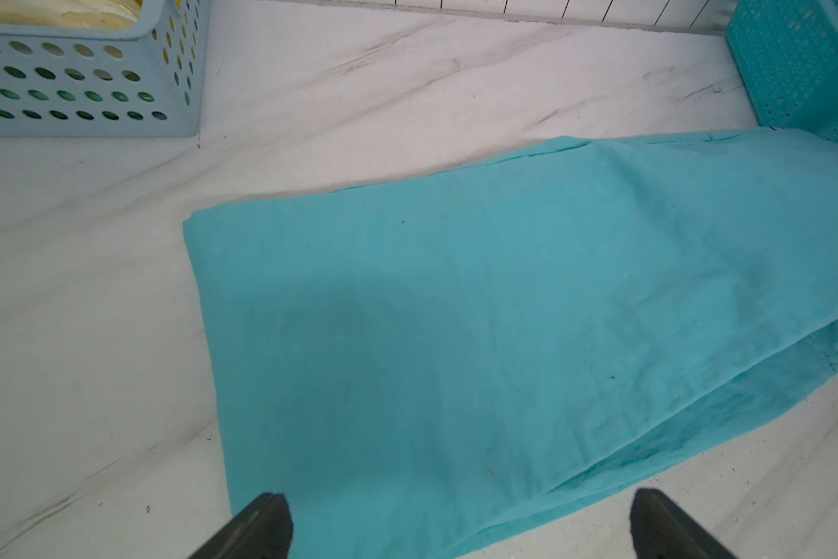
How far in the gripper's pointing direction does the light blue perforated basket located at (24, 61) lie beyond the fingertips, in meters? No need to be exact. ~0.19 m
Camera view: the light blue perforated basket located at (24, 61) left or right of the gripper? left
